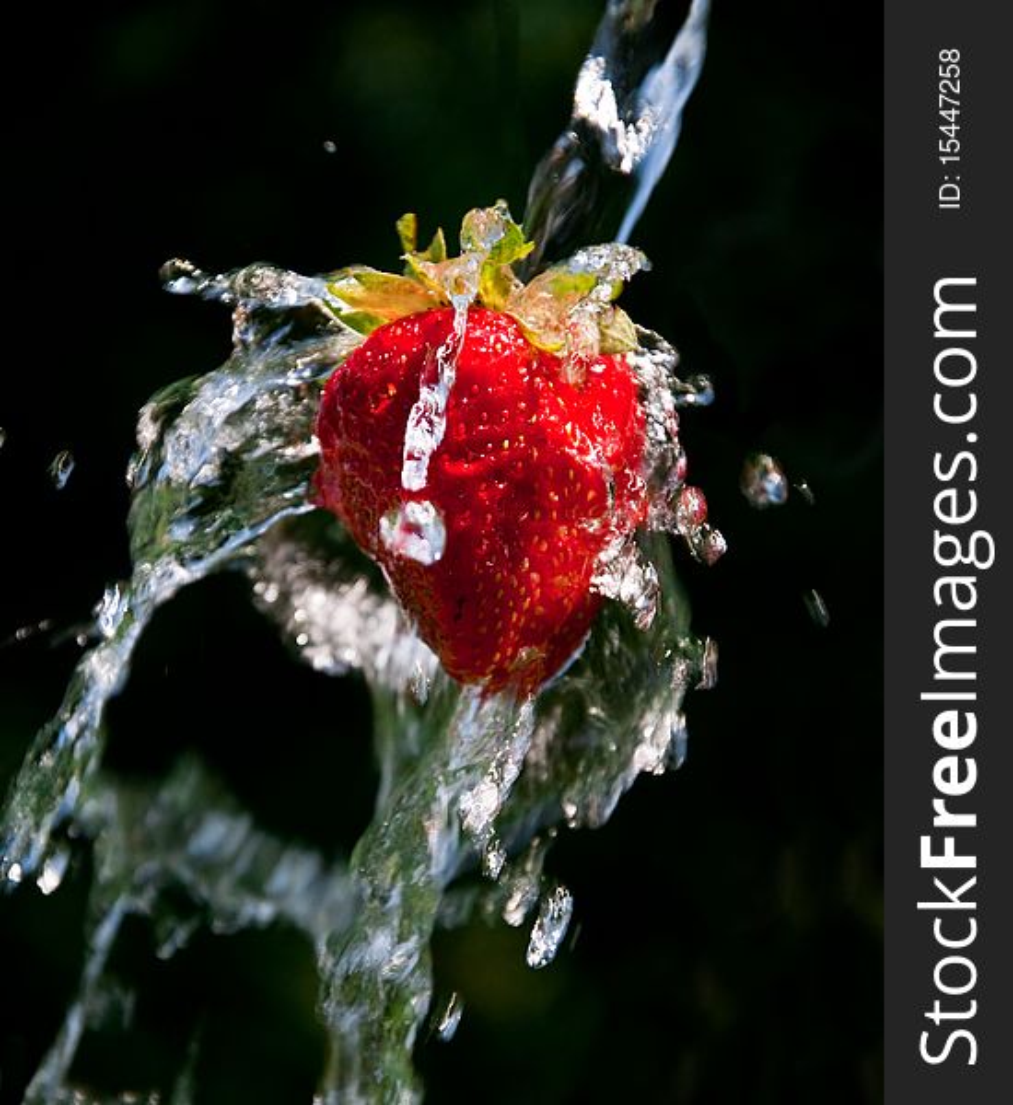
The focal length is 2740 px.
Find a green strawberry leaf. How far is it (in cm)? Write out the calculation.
Position in the image: (376, 297)
Endpoints: (330, 293), (439, 301)
Span in the image = √((439 - 330)² + (301 - 293)²) = 109 px
True span ≈ 1.1 cm
Distance from the camera = focal length × true span / span in the image = 2740 × 1.1 / 109 = 27.7 cm
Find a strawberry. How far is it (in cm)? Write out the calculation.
Position in the image: (489, 446)
Endpoints: (474, 214), (503, 686)
Span in the image = √((503 - 474)² + (686 - 214)²) = 473 px
True span ≈ 4.7 cm
Distance from the camera = focal length × true span / span in the image = 2740 × 4.7 / 473 = 27.2 cm
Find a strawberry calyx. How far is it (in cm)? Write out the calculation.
Position in the image: (496, 286)
Endpoints: (330, 275), (632, 323)
Span in the image = √((632 - 330)² + (323 - 275)²) = 306 px
True span ≈ 3.0 cm
Distance from the camera = focal length × true span / span in the image = 2740 × 3.0 / 306 = 26.9 cm
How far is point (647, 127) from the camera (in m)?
0.347
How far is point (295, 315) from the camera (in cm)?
31.5
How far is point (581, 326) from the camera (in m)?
0.270
